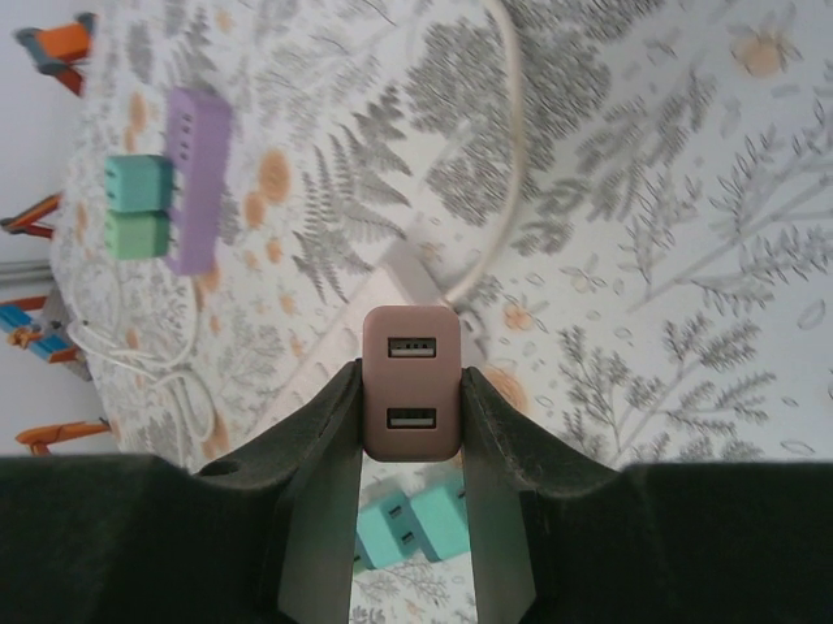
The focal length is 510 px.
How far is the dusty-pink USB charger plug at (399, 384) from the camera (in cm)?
12.6
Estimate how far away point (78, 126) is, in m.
0.65
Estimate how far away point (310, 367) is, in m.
0.35
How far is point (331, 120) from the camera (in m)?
0.33
